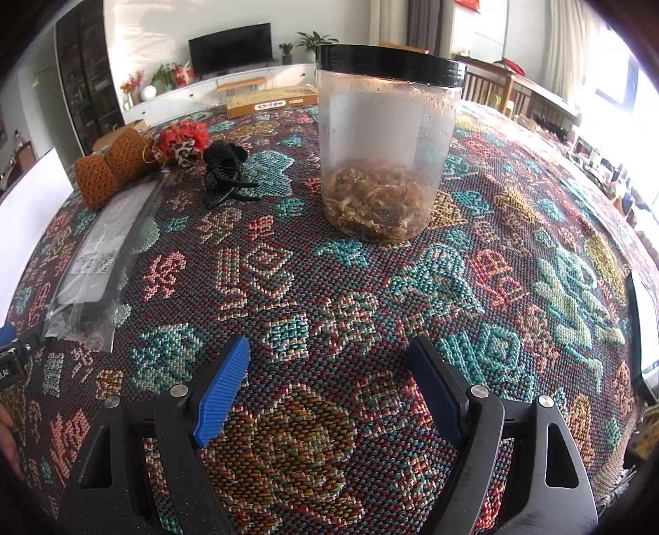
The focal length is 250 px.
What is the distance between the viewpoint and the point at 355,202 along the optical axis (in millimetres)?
148

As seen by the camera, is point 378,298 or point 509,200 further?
point 509,200

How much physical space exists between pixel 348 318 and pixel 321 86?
12.5cm

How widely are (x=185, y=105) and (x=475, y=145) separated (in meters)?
2.827

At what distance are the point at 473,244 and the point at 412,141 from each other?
3.72 inches

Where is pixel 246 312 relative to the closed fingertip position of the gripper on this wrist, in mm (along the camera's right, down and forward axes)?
(-44, -15, 2)

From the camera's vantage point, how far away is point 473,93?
4.985 ft

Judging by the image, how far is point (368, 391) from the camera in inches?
4.11

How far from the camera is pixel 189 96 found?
6.125 feet

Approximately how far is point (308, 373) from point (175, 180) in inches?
9.50

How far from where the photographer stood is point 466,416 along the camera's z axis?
6.0 cm

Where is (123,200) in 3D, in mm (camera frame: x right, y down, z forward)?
(-210, -75, 194)

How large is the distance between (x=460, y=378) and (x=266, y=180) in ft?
0.681

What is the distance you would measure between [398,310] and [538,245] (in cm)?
15.4

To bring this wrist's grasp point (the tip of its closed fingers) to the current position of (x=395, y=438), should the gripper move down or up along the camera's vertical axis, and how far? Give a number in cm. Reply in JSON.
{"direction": "down", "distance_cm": 3.5}

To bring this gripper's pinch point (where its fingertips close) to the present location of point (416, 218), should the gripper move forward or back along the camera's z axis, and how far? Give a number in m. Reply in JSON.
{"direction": "forward", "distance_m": 0.024}

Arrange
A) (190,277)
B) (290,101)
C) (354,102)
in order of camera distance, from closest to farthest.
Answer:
(354,102) → (190,277) → (290,101)

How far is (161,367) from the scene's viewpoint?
0.356 feet

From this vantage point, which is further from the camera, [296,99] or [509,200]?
[296,99]

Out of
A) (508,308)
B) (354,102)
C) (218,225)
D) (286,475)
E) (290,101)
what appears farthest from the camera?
(290,101)

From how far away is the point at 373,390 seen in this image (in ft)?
0.344

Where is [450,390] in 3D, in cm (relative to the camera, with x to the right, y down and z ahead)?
(4.1, 3.9, 7.1)

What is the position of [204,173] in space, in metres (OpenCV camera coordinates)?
(-0.127, -0.104, 0.230)

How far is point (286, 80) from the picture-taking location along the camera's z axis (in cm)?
202.1

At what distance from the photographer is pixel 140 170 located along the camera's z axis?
21.1cm

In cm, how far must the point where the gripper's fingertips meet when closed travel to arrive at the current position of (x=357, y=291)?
3.2

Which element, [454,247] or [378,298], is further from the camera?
[454,247]
